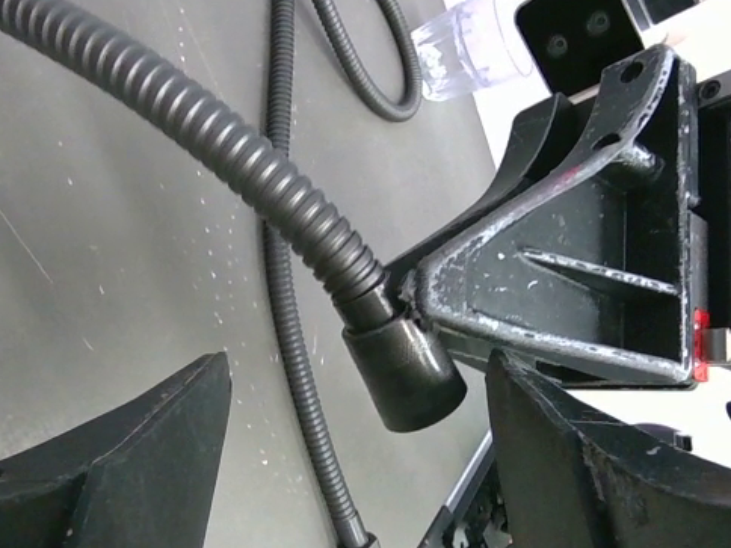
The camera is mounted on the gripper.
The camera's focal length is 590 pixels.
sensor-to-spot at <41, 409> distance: 22.2 cm.
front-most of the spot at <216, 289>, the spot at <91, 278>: The spot at <91, 278>.
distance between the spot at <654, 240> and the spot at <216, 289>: 21.0 cm.
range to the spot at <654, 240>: 16.9 cm.
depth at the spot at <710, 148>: 18.3 cm.
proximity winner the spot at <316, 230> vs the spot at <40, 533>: The spot at <40, 533>.
